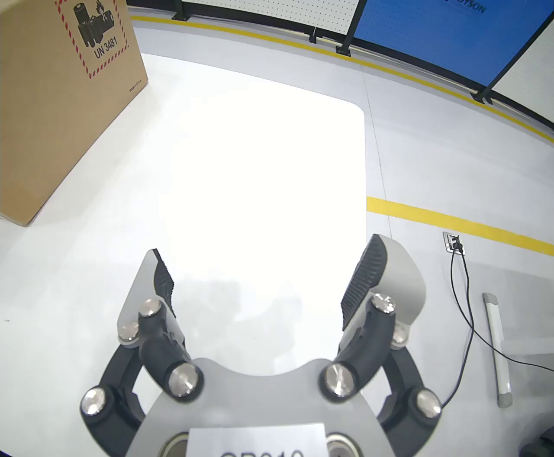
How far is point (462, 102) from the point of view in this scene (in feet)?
5.854

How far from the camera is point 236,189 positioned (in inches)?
11.30

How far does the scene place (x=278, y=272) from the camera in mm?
247

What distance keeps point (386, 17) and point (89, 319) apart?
8.623 ft

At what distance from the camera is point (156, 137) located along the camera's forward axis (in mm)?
307

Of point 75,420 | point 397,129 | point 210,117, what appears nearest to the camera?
point 75,420

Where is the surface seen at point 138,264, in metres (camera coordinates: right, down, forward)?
(-0.143, 0.036, 0.232)

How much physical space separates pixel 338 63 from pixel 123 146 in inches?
84.29

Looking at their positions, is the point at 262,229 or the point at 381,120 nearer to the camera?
the point at 262,229

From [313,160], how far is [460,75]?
2.772 meters

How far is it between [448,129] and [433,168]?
57.9 cm

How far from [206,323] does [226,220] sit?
117mm

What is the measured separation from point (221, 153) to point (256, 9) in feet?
7.453

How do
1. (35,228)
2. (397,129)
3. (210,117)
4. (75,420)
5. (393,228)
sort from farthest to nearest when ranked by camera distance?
1. (397,129)
2. (393,228)
3. (210,117)
4. (35,228)
5. (75,420)

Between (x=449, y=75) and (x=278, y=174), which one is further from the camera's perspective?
(x=449, y=75)

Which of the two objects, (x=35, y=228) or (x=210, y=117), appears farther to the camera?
(x=210, y=117)

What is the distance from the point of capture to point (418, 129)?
147.8 centimetres

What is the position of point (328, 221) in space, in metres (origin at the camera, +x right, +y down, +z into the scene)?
(0.081, -0.013, 0.285)

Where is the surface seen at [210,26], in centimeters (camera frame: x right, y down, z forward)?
(-50.9, -183.7, 173.2)

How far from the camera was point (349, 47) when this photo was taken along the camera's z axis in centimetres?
183.3

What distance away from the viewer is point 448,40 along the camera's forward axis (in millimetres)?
1606

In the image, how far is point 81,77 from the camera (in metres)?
0.233

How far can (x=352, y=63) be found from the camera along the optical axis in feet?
5.827
